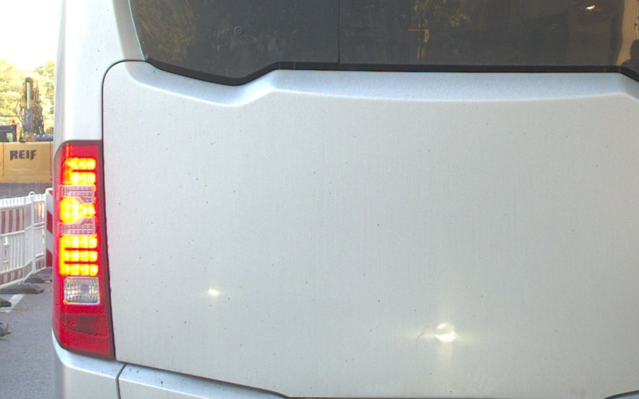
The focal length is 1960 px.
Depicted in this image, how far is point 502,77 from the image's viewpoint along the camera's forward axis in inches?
240

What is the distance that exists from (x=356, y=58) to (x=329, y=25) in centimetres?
15

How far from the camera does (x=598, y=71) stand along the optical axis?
6073 mm

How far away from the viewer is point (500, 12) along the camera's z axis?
6.07 meters

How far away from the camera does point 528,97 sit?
602 centimetres

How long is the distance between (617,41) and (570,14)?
0.55 feet

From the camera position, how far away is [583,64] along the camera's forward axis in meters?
6.06

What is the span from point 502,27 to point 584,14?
0.84 ft

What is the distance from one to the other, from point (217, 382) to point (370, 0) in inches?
50.1

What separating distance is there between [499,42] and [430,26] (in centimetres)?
22

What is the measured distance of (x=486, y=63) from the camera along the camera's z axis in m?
6.14

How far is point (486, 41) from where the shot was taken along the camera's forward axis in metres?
6.06

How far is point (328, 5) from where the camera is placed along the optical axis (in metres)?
6.08

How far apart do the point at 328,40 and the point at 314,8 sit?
114mm

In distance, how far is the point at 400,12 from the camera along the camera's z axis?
6084 mm

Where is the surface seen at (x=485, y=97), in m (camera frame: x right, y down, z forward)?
(0.51, -0.31, 6.04)

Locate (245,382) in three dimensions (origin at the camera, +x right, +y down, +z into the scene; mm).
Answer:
(-230, 565, 6102)

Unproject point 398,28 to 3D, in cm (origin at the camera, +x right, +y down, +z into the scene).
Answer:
(25, -53, 609)
